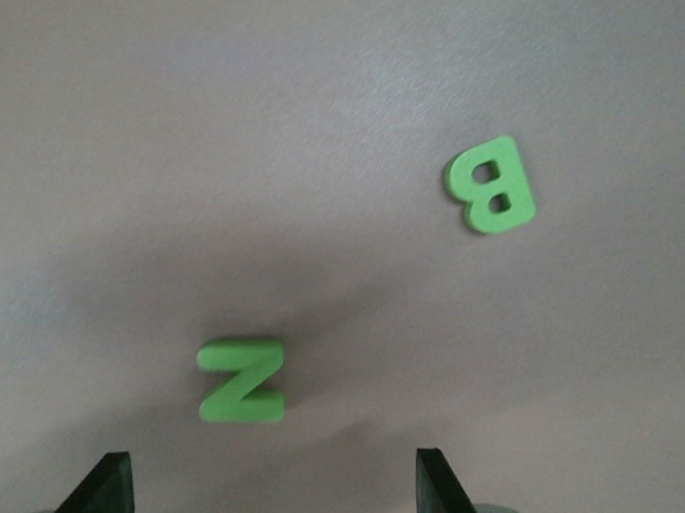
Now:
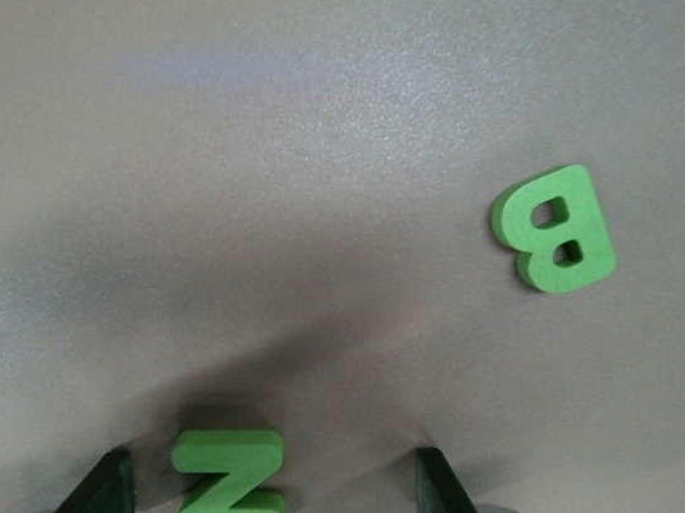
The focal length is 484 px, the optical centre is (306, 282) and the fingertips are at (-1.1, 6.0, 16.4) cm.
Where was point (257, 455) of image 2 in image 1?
[263, 357]
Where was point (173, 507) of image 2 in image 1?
[197, 399]
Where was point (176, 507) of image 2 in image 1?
[199, 399]
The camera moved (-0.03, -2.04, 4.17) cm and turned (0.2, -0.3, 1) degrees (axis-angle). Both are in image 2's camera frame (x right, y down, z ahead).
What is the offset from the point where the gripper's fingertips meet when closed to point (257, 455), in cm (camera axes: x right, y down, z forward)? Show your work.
In image 1: (263, 357)
Lens distortion: small
With the camera's turn undone = (263, 357) rotated by (-0.2, 0.3, -1) degrees = (267, 359)
Shift in y = 359 − 455 = -96 px
Pixels from centre = 359 − 282 = 77 px
Depth = (focal length × move down − pixels from centre × move ahead) ÷ shift = (484 × (-2.04) − 77 × 4.17) ÷ (-96) = (-987.36 − 321.09) ÷ (-96) = -1308.45 ÷ (-96) = 13.6 cm
Right of the camera = (x − centre x) × depth ÷ focal length = (257 − 306) × 13.6 ÷ 484 = -1.4 cm
Down from the camera = (y − centre y) × depth ÷ focal length = (455 − 282) × 13.6 ÷ 484 = 4.9 cm
From the fingertips = (right, down, depth) − fingertips = (-1.4, 4.9, 13.6) − (-1.1, 6.0, 16.4) = (-0.3, -1.1, -2.8) cm
Would the fingertips close on that exact spot? maybe
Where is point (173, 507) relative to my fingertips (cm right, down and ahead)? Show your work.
In image 1: (197, 399)
Lens distortion: small
With the camera's turn undone = (197, 399) rotated by (-0.2, 0.3, -1) degrees = (202, 403)
Shift in y = 403 − 507 = -104 px
Pixels from centre = 403 − 282 = 121 px
Depth = (focal length × move down − pixels from centre × move ahead) ÷ shift = (484 × (-2.04) − 121 × 4.17) ÷ (-104) = (-987.36 − 504.57) ÷ (-104) = -1491.93 ÷ (-104) = 14.3 cm
Right of the camera = (x − centre x) × depth ÷ focal length = (173 − 306) × 14.3 ÷ 484 = -3.9 cm
Down from the camera = (y − centre y) × depth ÷ focal length = (507 − 282) × 14.3 ÷ 484 = 6.6 cm
From the fingertips = (right, down, depth) − fingertips = (-3.9, 6.6, 14.3) − (-1.1, 6.0, 16.4) = (-2.8, 0.6, -2.1) cm
Would the fingertips close on that exact spot? maybe
